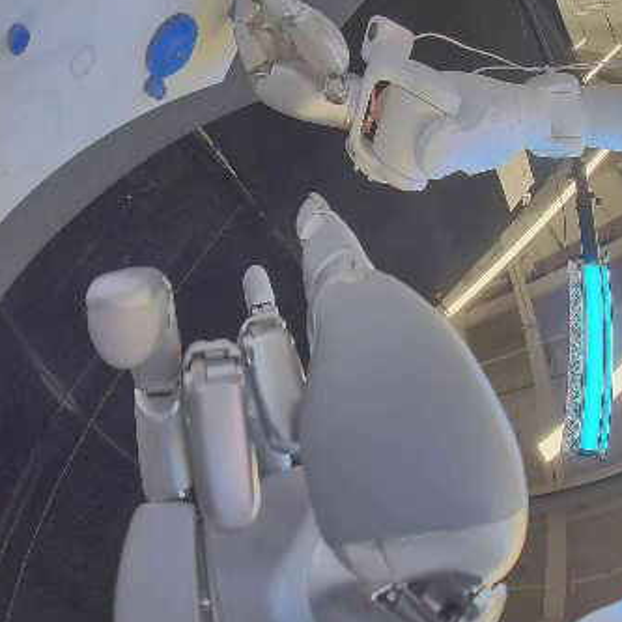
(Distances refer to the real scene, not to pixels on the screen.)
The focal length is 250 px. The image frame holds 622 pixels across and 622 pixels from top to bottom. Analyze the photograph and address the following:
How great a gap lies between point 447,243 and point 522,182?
507 millimetres

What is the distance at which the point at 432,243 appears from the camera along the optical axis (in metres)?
1.114

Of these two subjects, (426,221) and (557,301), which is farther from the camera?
(557,301)

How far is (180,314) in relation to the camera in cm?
77.7

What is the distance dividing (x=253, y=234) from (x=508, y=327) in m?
2.977

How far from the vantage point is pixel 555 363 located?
196.0 centimetres

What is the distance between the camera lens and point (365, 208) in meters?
1.043

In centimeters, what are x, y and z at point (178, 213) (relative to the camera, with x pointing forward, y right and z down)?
(81.4, -47.8, -27.6)

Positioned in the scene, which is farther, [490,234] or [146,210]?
[490,234]

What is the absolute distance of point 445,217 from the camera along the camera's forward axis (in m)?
1.055

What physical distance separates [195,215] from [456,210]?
1.137 metres

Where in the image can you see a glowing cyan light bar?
(591,355)

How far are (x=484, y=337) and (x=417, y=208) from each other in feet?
7.784

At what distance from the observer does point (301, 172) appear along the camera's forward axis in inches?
38.52

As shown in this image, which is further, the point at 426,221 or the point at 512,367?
the point at 512,367

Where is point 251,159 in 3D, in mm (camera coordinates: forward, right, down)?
(947, -249, -492)

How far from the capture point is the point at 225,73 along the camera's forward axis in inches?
13.26

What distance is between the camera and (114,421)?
1.973 ft
